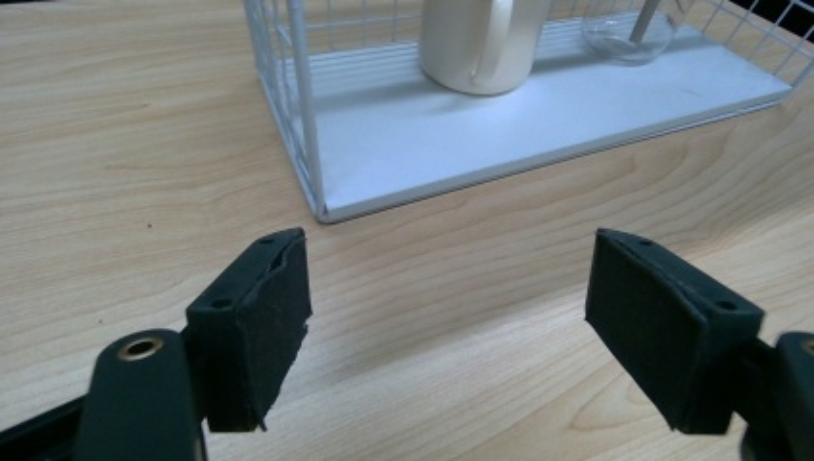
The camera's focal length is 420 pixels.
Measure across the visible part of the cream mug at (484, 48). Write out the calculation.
Physical size ≈ 7.7 cm
Edge pixels: (419, 48), (534, 48)
Size in the image = 534 - 419 = 115 px
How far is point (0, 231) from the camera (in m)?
0.21
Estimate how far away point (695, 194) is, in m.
0.27
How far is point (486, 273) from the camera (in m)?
0.22
